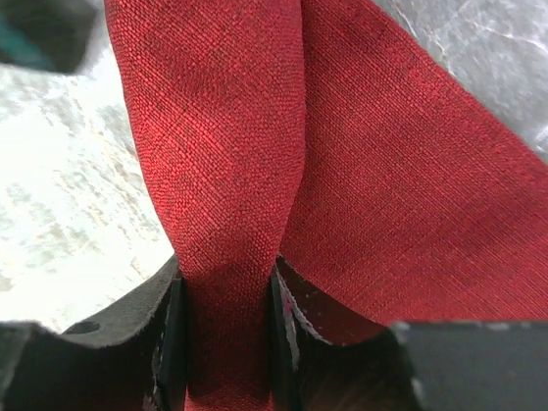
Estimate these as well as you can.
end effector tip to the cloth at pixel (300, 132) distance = 6.0 centimeters
